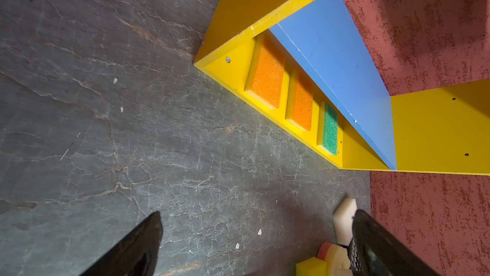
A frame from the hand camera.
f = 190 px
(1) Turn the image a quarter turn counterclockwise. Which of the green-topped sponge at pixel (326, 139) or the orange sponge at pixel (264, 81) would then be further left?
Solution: the orange sponge
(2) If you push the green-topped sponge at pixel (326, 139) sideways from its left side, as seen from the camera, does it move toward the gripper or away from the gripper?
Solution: away from the gripper
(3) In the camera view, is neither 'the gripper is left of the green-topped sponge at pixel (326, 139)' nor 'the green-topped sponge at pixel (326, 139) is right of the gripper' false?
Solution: yes
